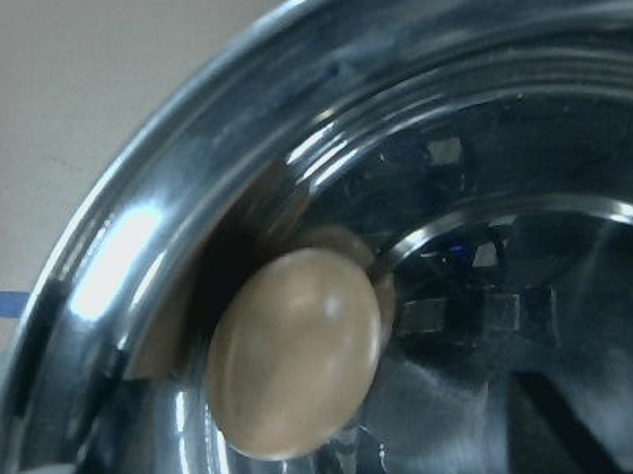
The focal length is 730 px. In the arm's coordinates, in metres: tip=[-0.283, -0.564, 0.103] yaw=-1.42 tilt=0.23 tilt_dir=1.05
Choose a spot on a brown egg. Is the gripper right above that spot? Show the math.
Brown egg: at (293, 351)
Going straight down, the gripper lands at: (337, 368)
Offset right in the image: about -0.010 m
Offset up in the image: about 0.005 m
Image right, in the arm's axes = (cos(yaw), sin(yaw)) = (cos(-1.42), sin(-1.42)) = (0.150, -0.989)
Image up, in the arm's axes = (-sin(yaw), cos(yaw)) = (0.989, 0.150)
Move = offset right * image right + offset up * image up = -0.010 * (0.150, -0.989) + 0.005 * (0.989, 0.150) = (0.003, 0.011) m
Goal = tip + move = (-0.283, -0.564) + (0.003, 0.011) = (-0.280, -0.553) m
Length of the move = sqrt(0.003^2 + 0.011^2) = 0.011 m
Lined up (within 0.02 m)? 0.011 < 0.02, so yes
